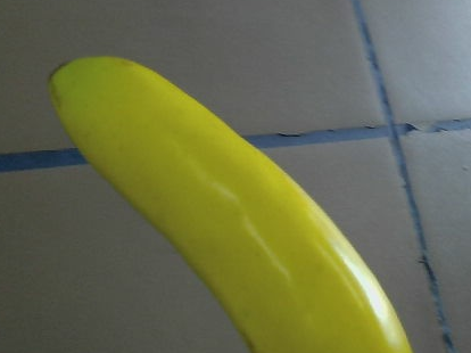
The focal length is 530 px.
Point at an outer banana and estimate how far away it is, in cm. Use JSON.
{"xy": [313, 315], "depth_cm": 12.2}
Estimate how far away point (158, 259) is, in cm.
31.6
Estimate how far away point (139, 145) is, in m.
0.140
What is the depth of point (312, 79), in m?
0.416
